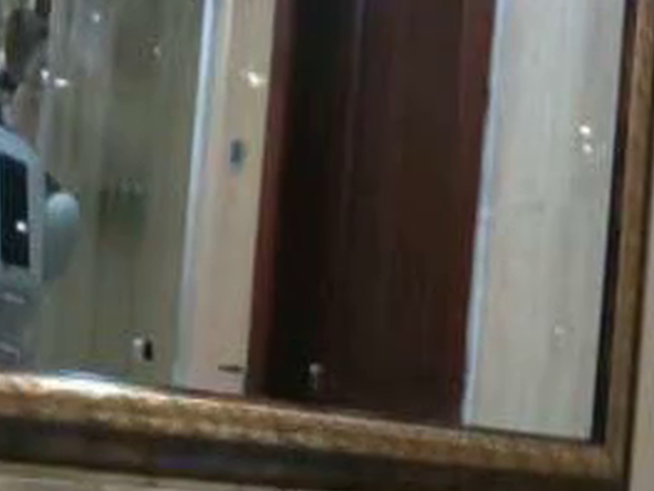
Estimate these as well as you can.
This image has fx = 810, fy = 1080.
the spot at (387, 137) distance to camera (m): 1.42
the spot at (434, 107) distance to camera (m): 1.30
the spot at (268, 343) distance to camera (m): 1.61
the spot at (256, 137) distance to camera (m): 1.81
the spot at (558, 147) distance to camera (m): 1.01
